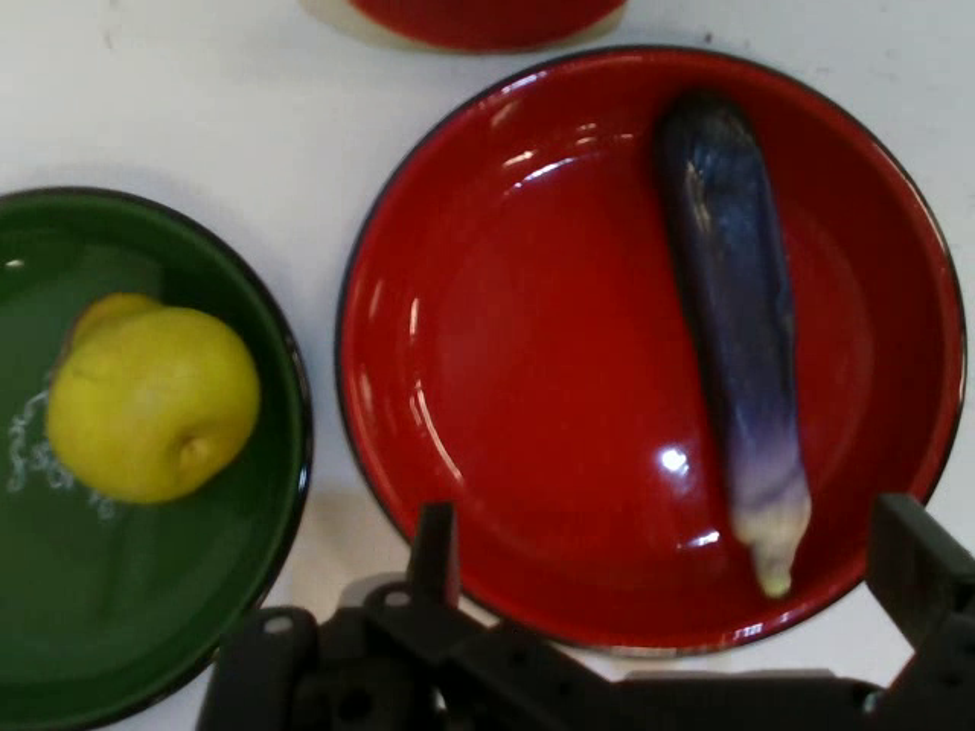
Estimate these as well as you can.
Turn this picture upside down. Is the yellow fruit @ [150, 404] then on the left or right of the eggplant?
right

If a marble started at the eggplant and rolled straight toward the left edge of the photo, would it cross the photo's centre line?
yes

